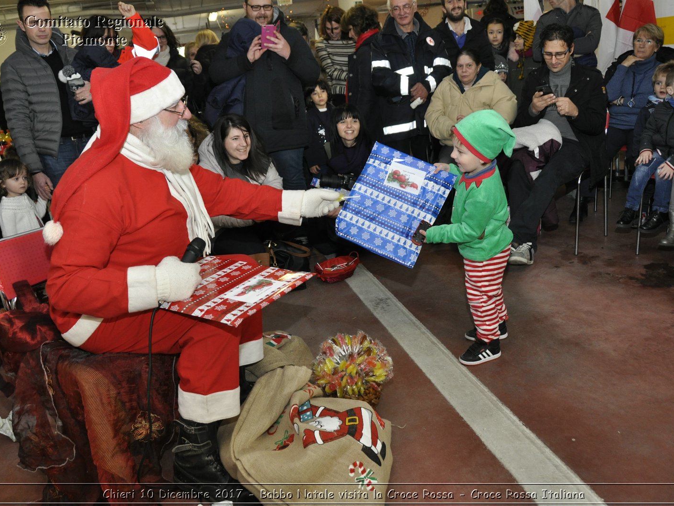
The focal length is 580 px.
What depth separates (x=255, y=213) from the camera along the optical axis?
302 centimetres

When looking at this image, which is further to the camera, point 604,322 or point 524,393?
point 604,322

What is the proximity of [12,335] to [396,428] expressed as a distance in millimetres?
1801

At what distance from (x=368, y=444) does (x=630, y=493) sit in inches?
40.1

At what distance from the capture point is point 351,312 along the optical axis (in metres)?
4.09

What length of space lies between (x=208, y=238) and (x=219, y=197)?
26cm

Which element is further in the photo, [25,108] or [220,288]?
[25,108]

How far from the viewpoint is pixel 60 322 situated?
2341 mm

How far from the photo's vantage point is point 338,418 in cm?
255

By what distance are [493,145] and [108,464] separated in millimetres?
2368

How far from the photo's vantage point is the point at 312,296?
446 cm

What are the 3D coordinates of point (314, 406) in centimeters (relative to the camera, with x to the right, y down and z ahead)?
(-11, 72, 269)

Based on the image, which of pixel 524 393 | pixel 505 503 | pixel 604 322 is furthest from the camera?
pixel 604 322

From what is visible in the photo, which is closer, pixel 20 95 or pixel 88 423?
pixel 88 423

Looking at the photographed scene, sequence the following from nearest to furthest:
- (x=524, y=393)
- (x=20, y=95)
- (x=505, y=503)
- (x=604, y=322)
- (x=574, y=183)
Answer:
(x=505, y=503), (x=524, y=393), (x=604, y=322), (x=20, y=95), (x=574, y=183)

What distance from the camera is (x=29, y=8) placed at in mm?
4268

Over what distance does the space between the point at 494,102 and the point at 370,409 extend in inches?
125

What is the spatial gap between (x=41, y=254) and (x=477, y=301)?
232cm

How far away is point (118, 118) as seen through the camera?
7.61 ft

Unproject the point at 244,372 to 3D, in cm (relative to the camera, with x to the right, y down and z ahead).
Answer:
(-46, 59, 288)

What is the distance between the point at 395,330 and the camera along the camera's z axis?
3.76 meters

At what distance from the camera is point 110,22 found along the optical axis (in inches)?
196

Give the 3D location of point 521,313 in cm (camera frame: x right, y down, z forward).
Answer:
(121, 40, 377)
